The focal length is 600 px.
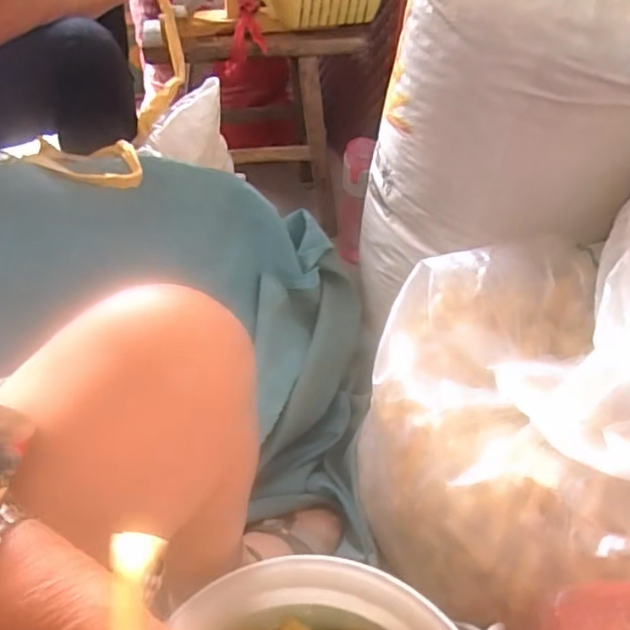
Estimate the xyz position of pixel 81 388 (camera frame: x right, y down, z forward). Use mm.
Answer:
(-123, 39, 312)

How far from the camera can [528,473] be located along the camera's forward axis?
478 mm

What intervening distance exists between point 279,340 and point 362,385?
0.435ft

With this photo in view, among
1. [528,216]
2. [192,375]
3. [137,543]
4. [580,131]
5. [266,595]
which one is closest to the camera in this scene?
[137,543]

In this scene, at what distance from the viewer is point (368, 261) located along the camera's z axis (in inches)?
33.56

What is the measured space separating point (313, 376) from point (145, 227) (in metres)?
0.294

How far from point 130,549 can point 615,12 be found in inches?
21.90

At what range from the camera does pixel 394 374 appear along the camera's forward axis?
1.876ft

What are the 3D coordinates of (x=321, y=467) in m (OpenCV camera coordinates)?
(0.007, 0.187, 0.748)

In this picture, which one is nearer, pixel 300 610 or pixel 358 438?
pixel 300 610

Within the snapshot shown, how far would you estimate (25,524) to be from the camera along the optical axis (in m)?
0.271

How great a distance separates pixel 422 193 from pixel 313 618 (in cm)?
45.1

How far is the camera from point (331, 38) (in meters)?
0.944

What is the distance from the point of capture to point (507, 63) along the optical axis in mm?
534

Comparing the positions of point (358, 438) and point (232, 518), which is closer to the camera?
point (232, 518)

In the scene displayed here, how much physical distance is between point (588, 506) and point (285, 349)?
389 millimetres

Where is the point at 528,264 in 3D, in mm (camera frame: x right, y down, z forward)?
(215, -52, 628)

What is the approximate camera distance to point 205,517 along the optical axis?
41.0cm

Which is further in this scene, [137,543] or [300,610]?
[300,610]

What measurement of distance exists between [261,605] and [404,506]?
0.154 meters

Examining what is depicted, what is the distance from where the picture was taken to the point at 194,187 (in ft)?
2.337

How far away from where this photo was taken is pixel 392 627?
48.9cm

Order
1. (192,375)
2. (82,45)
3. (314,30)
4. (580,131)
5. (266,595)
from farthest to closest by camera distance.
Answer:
(314,30)
(82,45)
(580,131)
(266,595)
(192,375)
